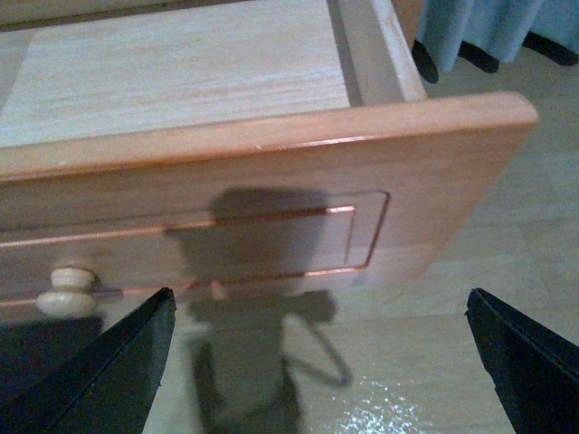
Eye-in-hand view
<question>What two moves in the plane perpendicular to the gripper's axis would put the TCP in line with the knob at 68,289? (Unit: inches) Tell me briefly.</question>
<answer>Shift 4.3 inches to the left and 1.5 inches down.</answer>
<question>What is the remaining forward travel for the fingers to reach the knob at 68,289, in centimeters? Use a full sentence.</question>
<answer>For the fingertips to be even with the knob at 68,289, the arm must advance 4.9 centimeters.</answer>
